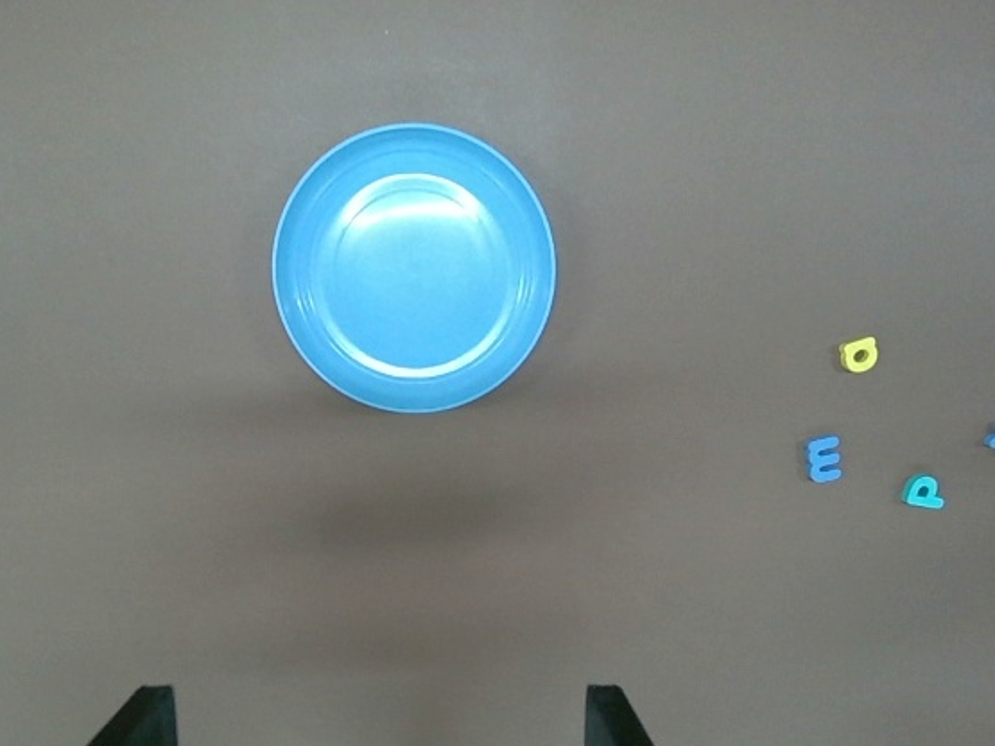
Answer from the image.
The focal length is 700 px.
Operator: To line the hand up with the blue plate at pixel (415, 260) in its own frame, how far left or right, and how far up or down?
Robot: right by 0.1 cm and up by 15.9 cm
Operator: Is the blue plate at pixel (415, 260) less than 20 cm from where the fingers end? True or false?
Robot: false
